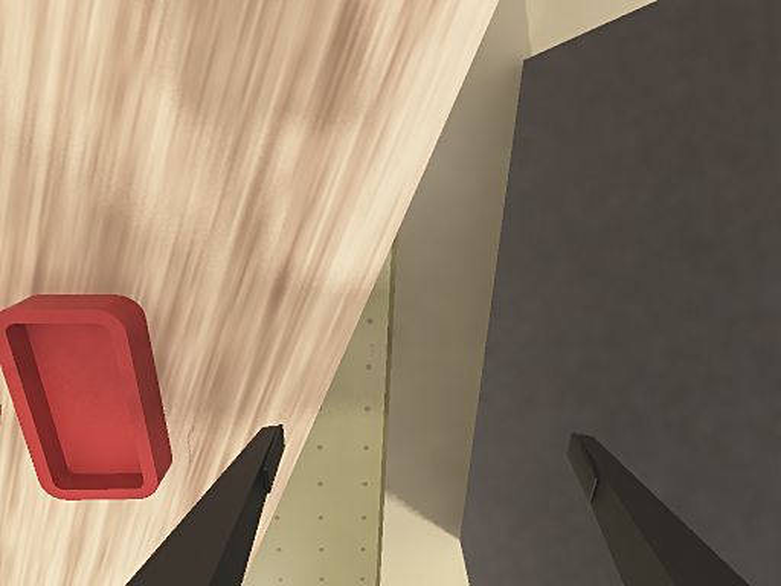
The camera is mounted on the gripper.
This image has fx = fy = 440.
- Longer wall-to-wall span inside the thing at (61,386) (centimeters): 6.6
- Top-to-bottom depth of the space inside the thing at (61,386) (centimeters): 0.8
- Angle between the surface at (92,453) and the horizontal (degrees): 0
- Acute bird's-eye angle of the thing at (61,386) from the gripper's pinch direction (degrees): 90
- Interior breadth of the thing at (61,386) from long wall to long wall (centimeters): 3.2
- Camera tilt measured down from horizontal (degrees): 69
